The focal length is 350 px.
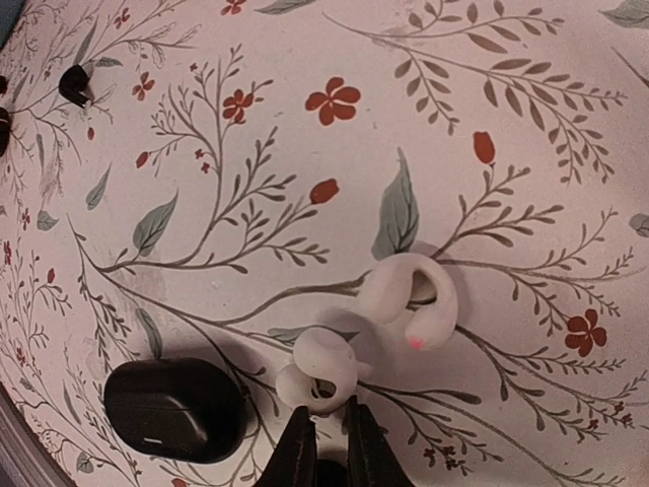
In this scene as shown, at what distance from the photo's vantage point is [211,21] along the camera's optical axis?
4.71 inches

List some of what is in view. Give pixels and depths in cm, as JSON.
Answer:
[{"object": "closed black case", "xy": [174, 407], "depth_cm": 9.5}]

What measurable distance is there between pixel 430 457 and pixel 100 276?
15.4 centimetres

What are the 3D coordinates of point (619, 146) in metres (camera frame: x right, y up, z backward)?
(0.087, 0.028, -0.075)

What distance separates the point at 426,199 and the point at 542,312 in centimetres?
4.7

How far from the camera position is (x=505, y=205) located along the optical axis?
0.087m

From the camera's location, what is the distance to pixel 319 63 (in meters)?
0.104

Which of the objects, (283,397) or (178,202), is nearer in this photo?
(283,397)

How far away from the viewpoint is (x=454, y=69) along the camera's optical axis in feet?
0.298

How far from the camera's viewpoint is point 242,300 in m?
0.112

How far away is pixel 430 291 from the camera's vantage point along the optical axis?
92 millimetres

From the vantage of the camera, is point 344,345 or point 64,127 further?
point 64,127

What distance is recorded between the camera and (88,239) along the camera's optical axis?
141 millimetres

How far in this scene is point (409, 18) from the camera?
95mm

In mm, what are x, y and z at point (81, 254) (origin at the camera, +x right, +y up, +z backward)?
(-122, -6, -143)

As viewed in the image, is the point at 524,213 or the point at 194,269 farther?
the point at 194,269

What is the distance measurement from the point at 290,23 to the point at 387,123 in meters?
0.055

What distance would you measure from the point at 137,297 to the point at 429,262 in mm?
115
